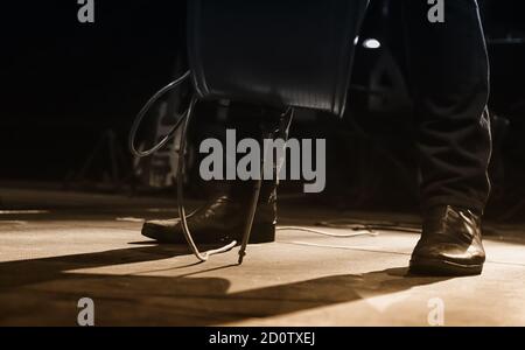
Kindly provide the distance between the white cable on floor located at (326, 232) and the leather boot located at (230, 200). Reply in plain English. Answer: Measured in 3D, the distance from the white cable on floor located at (326, 232) to the leather boot located at (230, 200) is 46 centimetres.
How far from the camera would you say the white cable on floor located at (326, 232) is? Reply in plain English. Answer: Seen from the camera, the white cable on floor located at (326, 232) lies at a depth of 284 centimetres.
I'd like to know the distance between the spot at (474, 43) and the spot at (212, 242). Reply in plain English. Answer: Between the spot at (474, 43) and the spot at (212, 242), the distance is 70 centimetres.
